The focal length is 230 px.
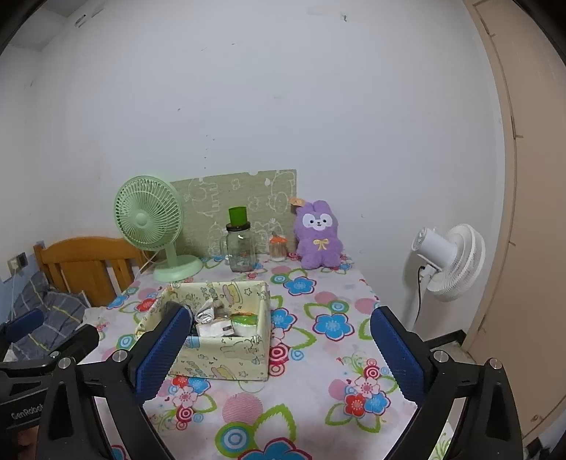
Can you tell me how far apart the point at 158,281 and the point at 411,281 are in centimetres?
96.7

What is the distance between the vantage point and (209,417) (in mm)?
212

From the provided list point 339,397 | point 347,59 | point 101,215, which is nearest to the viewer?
point 339,397

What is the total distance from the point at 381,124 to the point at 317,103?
0.770ft

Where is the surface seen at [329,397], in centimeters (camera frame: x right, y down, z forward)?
(6.6, 23.0, 24.4)

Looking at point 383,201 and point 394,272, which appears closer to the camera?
point 383,201

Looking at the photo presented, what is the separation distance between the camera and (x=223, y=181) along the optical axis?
0.715m

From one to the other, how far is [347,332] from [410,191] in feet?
2.007

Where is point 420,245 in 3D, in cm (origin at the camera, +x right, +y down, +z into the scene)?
(44.6, 4.3, 63.3)

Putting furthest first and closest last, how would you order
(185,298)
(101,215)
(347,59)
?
(101,215) > (347,59) > (185,298)

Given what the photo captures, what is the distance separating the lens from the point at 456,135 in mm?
679

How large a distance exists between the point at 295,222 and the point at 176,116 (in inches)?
21.56

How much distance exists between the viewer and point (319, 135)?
683 millimetres

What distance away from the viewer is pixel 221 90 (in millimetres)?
627

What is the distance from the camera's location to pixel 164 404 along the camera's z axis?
0.727 ft

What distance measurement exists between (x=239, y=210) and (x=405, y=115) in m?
0.680

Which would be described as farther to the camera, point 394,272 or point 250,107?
point 394,272

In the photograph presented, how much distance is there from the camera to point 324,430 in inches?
7.57

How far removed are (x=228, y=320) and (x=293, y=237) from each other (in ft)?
1.659

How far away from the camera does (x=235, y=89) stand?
628mm

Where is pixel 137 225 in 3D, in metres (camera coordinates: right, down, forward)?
(-0.380, -0.018, 0.504)

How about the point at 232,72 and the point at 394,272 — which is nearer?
the point at 232,72

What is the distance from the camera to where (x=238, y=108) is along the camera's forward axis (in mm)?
649
